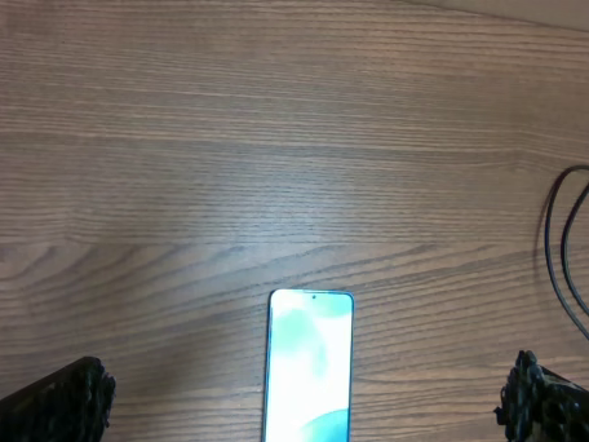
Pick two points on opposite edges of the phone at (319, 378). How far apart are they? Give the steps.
Actual size ≈ 7.4 cm
Endpoints: (266, 376), (350, 380)
Size in the image = √((350 − 266)² + (380 − 376)²) = 84 px
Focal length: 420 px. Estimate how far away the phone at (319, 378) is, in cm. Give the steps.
Distance from the camera = focal length × actual size ÷ size in the image = 420 × 7.4 ÷ 84 = 37.0 cm
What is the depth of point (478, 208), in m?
0.43
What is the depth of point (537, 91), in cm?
47.2
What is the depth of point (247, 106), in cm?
38.1
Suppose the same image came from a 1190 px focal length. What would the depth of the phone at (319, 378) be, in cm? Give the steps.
Distance from the camera = focal length × actual size ÷ size in the image = 1190 × 7.4 ÷ 84 = 104.8 cm
